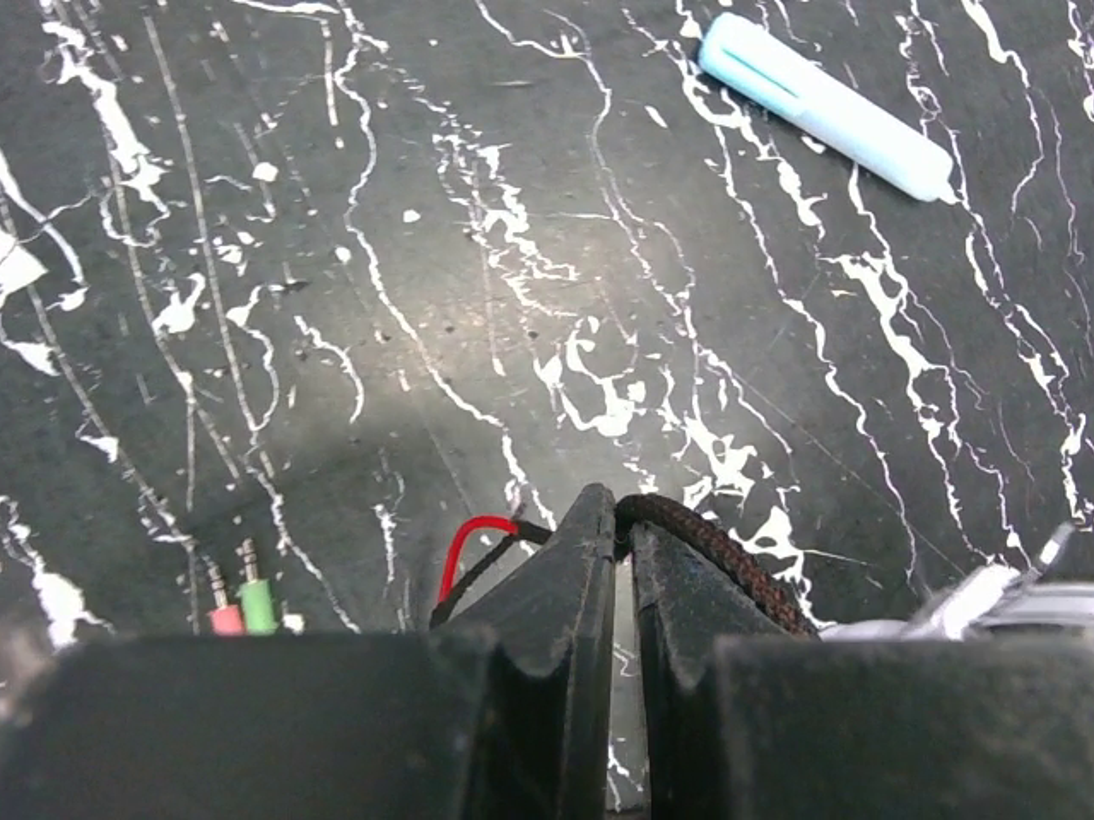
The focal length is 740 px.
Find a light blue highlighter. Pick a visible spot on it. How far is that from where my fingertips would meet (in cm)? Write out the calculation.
Where the fingertips would meet: at (622, 505), depth: about 14.9 cm
Light blue highlighter: at (746, 58), depth: about 28.2 cm
Ahead = object depth - fingertip depth = 28.2 - 14.9 = 13.3 cm
Right of the fingertips: about 4.5 cm
Down from the fingertips: about -15.5 cm
Total distance = sqrt(ahead^2 + right^2 + down^2) = sqrt(13.3^2 + 4.5^2 + (-15.5)^2) = 20.9 cm
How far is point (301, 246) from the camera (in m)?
0.251
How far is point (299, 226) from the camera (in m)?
0.251
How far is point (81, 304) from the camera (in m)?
0.233
